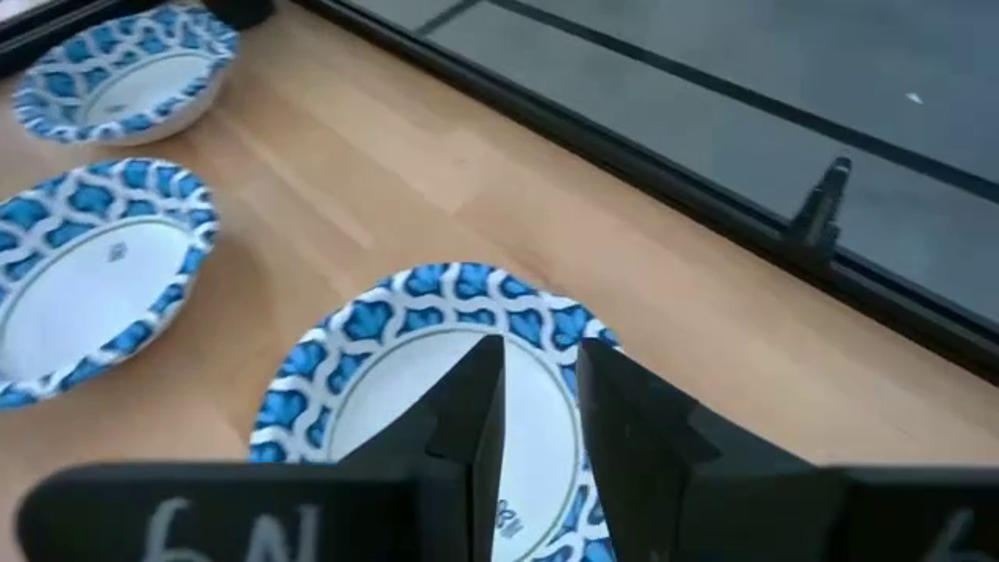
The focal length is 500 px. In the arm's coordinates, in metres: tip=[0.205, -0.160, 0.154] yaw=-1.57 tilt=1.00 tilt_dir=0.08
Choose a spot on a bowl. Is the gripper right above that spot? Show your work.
Bowl: pixel (110, 228)
Where the gripper would land: (557, 520)
Offset right in the image ≈ -0.311 m
Offset up in the image ≈ 0.195 m
Image right, in the arm's axes = (cos(yaw), sin(yaw)) = (cos(-1.57), sin(-1.57)) = (0.001, -1.000)
Image up, in the arm's axes = (-sin(yaw), cos(yaw)) = (1.000, 0.001)
Move = offset right × image right + offset up × image up = -0.311 × (0.001, -1.000) + 0.195 × (1.000, 0.001) = (0.195, 0.311) m
Target = tip + move = (0.205, -0.160) + (0.195, 0.311) = (0.400, 0.151) m
Distance to move = √(0.195² + 0.311²) = 0.367 m
Lined up (within 0.02 m)? 0.367 ≥ 0.02, so no
